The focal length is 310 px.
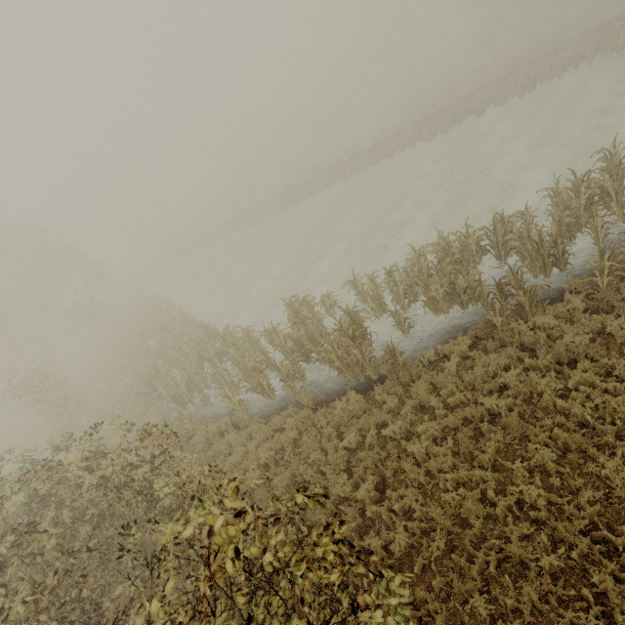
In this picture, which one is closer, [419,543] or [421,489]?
[419,543]

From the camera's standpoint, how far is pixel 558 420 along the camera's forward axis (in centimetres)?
632

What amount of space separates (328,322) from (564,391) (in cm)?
893

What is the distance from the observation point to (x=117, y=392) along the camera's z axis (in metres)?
18.4

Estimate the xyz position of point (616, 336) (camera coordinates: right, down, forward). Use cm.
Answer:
(672, 53, 691)

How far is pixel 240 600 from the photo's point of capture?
3.06 m

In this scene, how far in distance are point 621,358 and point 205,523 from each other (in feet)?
26.5

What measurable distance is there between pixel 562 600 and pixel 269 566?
4.91 meters

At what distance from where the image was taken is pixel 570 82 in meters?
21.7

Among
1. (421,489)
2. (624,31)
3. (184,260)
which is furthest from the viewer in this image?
(184,260)

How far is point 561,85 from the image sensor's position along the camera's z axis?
22281 millimetres

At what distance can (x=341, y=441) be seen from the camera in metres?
8.59

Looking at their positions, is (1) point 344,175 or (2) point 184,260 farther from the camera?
(2) point 184,260

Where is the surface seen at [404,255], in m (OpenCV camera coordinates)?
(4.66, -2.89, 15.79)

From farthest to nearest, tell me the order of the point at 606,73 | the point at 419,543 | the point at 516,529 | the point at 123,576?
the point at 606,73
the point at 123,576
the point at 419,543
the point at 516,529

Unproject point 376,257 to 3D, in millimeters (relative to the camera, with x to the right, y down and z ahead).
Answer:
(3512, -3029, 17156)

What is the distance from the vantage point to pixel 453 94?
31.8 m

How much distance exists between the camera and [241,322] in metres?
19.4

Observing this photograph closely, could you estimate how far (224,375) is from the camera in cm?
1238

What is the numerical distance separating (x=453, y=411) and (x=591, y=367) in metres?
2.95

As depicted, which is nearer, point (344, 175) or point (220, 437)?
point (220, 437)
